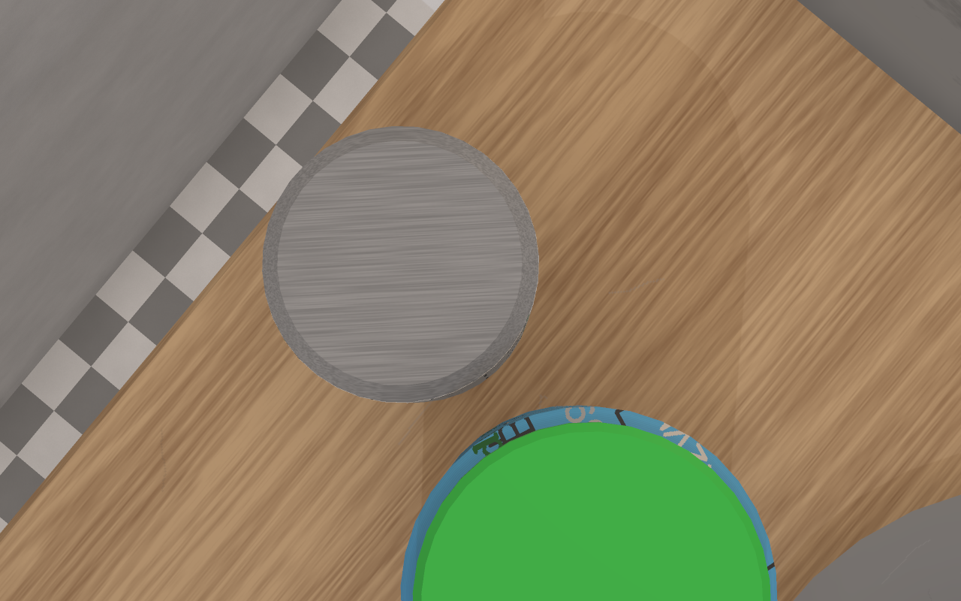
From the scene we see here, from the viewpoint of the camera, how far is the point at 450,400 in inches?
26.78

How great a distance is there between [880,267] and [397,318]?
182 mm

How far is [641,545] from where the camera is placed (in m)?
0.527

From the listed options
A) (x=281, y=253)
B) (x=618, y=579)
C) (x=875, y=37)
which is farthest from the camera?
(x=875, y=37)

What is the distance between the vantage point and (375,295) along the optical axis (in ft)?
1.836

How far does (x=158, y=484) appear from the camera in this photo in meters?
0.680

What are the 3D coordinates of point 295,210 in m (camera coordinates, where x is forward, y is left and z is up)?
(0.561, 0.044, 0.021)

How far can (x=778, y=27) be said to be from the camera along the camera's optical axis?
684 mm

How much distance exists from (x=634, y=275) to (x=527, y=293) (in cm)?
12.5

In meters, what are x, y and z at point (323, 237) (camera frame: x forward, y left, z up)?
(0.560, 0.037, 0.015)

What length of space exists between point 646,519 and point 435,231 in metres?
0.087

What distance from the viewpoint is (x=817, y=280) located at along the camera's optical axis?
68.1 cm

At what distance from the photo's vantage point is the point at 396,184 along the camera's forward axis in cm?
56.1

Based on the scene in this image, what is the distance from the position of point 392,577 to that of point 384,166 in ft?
0.531

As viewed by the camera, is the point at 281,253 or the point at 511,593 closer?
the point at 511,593

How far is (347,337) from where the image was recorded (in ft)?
1.834

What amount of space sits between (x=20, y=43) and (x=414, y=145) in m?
0.409

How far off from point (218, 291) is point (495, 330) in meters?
0.147

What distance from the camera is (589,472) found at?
1.730 ft

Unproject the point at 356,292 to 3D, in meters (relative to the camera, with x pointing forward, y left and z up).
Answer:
(0.560, 0.029, 0.002)

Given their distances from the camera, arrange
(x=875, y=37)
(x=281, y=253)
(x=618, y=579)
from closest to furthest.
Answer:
(x=618, y=579) → (x=281, y=253) → (x=875, y=37)
